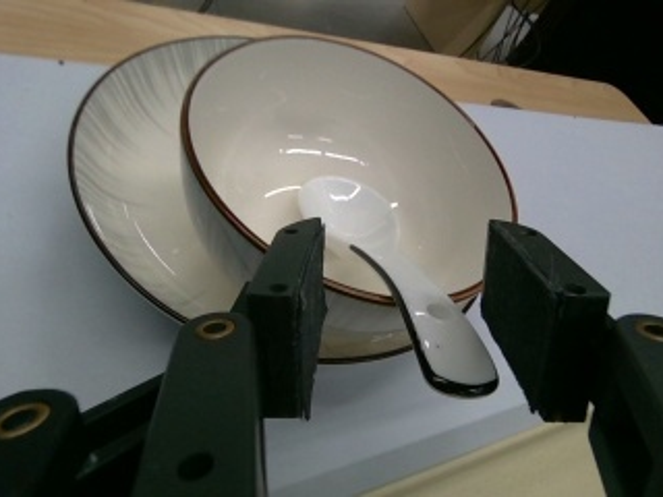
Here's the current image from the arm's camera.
- dist the point at column 353, row 189 to the point at column 550, row 342 (mm): 130
- spatial distance the point at column 560, row 222 to the point at column 77, row 44 (mm): 318
- additional distance the point at column 19, row 307 beyond the point at column 550, row 342 (mm): 84
- more distant of the point at column 81, row 83 / the point at column 560, row 222: point at column 560, row 222
- camera-to-point at column 353, row 189 distance (mm): 193
- the point at column 77, row 44 camera range (mm): 271
- the point at column 577, row 191 range from camera (mm): 321
